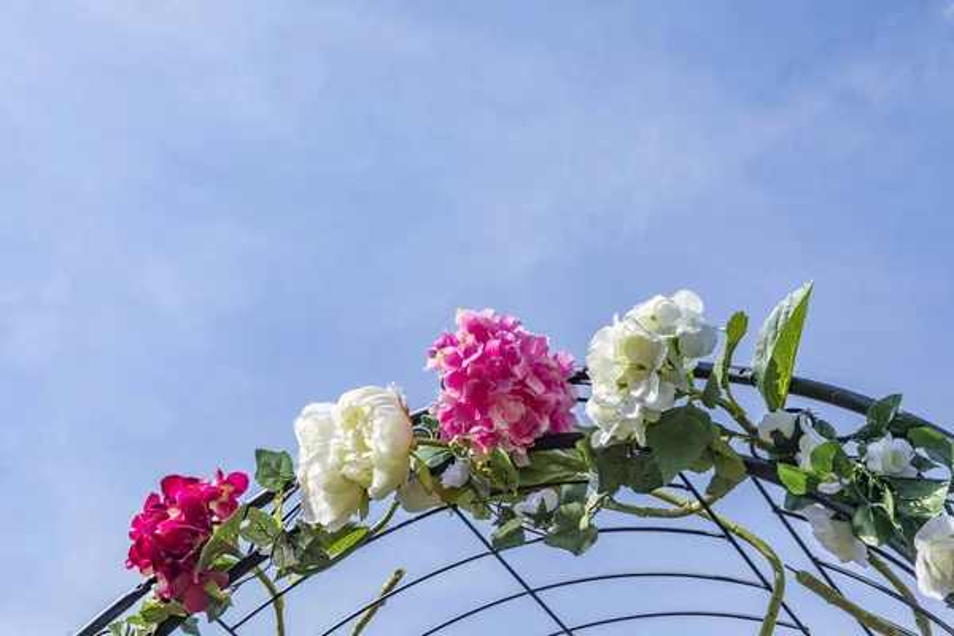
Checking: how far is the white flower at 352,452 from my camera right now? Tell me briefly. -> Roughly 143 centimeters from the viewpoint.
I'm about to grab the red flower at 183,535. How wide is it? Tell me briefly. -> That'd be about 12 centimeters.
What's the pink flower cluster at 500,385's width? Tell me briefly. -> I'd say 15 centimeters.
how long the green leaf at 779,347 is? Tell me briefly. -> 12 centimeters or so.
